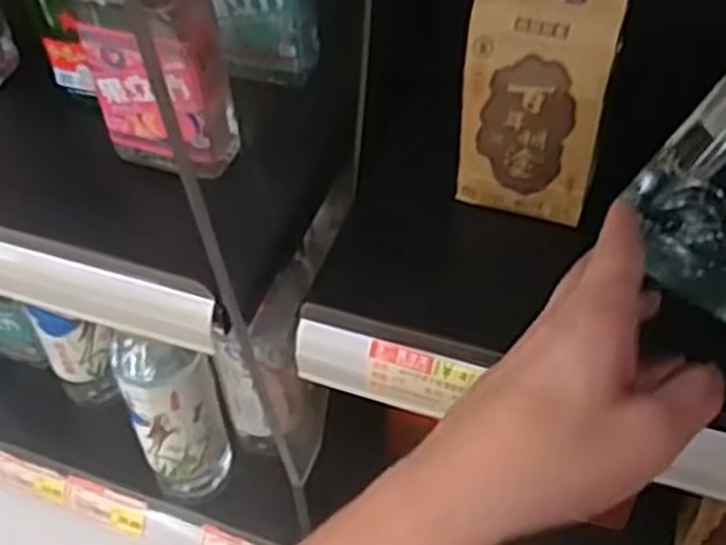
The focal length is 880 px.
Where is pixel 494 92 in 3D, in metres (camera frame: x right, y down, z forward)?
(0.063, -0.088, 0.430)

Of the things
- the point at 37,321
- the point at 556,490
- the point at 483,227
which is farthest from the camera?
the point at 37,321

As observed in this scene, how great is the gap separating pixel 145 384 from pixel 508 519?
351 mm

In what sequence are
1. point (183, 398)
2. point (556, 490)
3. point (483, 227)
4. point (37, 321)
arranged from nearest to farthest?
point (556, 490) < point (483, 227) < point (183, 398) < point (37, 321)

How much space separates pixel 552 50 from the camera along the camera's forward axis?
41.0 centimetres

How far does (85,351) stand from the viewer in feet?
2.252

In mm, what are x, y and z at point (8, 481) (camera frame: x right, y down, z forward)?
(-288, 168, 700)

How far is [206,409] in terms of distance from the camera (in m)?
0.618

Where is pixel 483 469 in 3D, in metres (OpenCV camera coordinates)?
(0.038, 0.063, 0.287)

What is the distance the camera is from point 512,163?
455 millimetres

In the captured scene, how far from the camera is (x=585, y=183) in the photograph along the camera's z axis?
17.93 inches

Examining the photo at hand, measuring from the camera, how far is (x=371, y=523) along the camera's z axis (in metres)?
0.293

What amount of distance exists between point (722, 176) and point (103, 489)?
524 millimetres

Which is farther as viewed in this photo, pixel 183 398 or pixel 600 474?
pixel 183 398

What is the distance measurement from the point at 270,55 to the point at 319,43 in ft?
0.129

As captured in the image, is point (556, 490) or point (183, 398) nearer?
point (556, 490)

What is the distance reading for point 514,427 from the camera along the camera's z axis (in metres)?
0.291

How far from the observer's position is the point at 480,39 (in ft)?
1.373

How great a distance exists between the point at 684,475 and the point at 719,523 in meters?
0.254

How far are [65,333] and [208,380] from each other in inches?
5.33

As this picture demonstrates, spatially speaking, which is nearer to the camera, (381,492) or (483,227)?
(381,492)

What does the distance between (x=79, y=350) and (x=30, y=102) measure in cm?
20.1

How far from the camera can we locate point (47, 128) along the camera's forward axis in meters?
0.600
